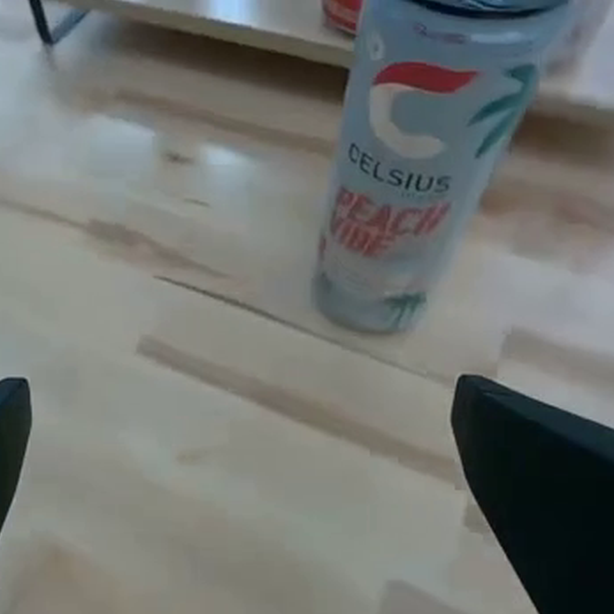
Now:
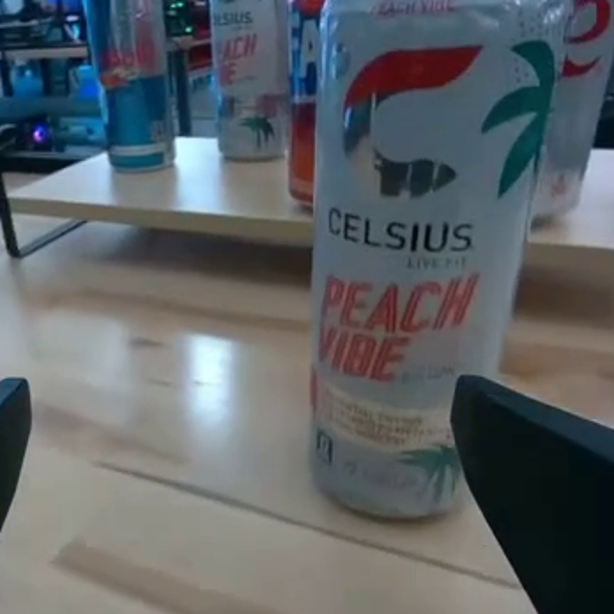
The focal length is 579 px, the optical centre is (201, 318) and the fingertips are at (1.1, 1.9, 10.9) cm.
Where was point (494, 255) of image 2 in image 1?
[465, 189]
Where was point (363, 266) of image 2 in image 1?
[370, 188]
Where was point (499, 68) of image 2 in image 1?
[490, 85]
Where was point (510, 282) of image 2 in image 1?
[475, 201]
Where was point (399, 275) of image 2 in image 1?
[394, 200]
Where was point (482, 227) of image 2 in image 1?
[458, 178]
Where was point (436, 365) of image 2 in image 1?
[409, 254]
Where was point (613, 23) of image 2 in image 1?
out of view
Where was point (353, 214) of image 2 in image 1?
[368, 155]
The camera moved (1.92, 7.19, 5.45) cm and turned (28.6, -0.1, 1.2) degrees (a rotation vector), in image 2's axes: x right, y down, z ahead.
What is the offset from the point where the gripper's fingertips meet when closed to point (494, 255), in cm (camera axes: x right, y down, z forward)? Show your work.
Same point in image 1: (465, 189)
Lens distortion: small
With the camera's turn undone = (465, 189) rotated by (-28.6, 0.1, -1.2) degrees = (470, 479)
Parallax in y = 479 - 255 = 224 px
Pixels from centre = 479 - 318 = 161 px
Depth = (focal length * move down - pixels from centre * move ahead) / parallax = (579 * 7.19 - 161 * 5.45) / 224 = (4163.01 - 877.45) / 224 = 3285.56 / 224 = 14.7 cm
Right of the camera = (x - centre x) * depth / focal length = (494 - 201) * 14.7 / 579 = 7.4 cm
Down from the camera = (y - centre y) * depth / focal length = (255 - 318) * 14.7 / 579 = -1.6 cm
Offset = (right, down, depth) - fingertips = (7.4, -1.6, 14.7) - (1.1, 1.9, 10.9) = (6.3, -3.5, 3.8) cm
Between the fingers? no
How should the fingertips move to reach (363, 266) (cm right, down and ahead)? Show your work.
Same point in image 1: (370, 188)
Lens distortion: small
With the camera's turn undone = (370, 188) rotated by (-28.6, 0.1, -1.2) degrees = (374, 480)
Parallax in y = 480 - 266 = 214 px
Pixels from centre = 480 - 318 = 162 px
Depth = (focal length * move down - pixels from centre * move ahead) / parallax = (579 * 7.19 - 162 * 5.45) / 214 = (4163.01 - 882.9) / 214 = 3280.11 / 214 = 15.3 cm
Right of the camera = (x - centre x) * depth / focal length = (363 - 201) * 15.3 / 579 = 4.3 cm
Down from the camera = (y - centre y) * depth / focal length = (266 - 318) * 15.3 / 579 = -1.4 cm
Offset = (right, down, depth) - fingertips = (4.3, -1.4, 15.3) - (1.1, 1.9, 10.9) = (3.2, -3.3, 4.4) cm
Between the fingers? no
